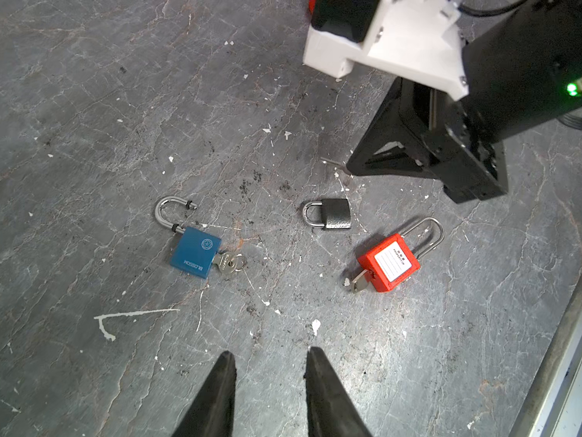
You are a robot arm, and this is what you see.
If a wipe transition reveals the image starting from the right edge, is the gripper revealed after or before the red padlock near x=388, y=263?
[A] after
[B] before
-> A
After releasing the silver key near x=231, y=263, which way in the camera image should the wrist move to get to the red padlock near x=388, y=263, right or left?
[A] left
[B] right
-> B
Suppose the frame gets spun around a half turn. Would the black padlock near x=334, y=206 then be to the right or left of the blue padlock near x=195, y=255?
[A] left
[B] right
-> A
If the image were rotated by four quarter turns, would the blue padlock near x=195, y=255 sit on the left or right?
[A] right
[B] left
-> B
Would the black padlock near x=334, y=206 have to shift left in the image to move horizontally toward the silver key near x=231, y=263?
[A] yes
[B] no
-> A
